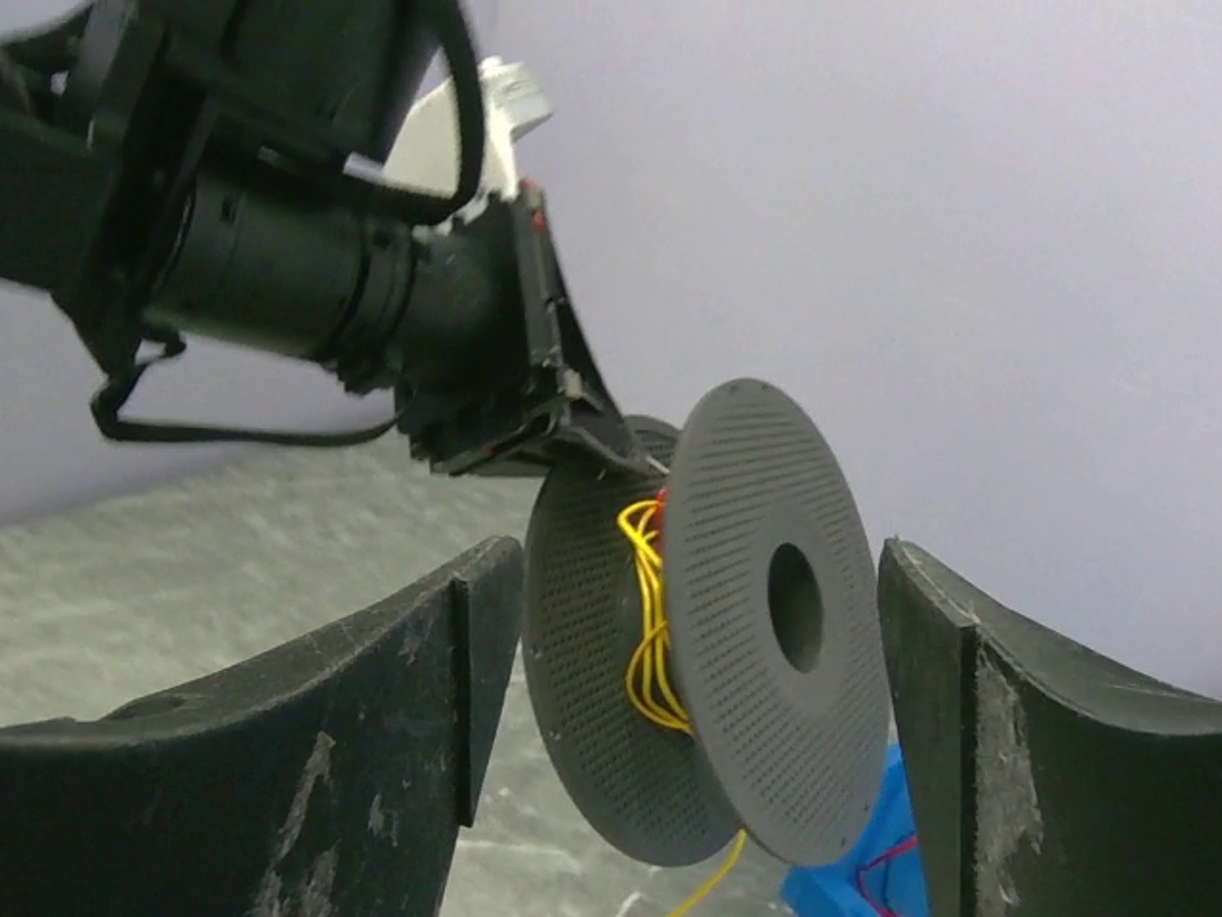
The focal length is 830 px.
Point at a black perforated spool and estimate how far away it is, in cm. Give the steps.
Pixel: (646, 793)
Edges: (567, 469), (657, 864)
Apparent size = sqrt((657 - 567)**2 + (864 - 469)**2) = 405 px
Physical size ~ 15.8 cm
Distance = focal length * physical size / apparent size = 830 * 15.8 / 405 = 32.4 cm
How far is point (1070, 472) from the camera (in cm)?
69.9
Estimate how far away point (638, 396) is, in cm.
85.3
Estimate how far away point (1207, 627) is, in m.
0.682
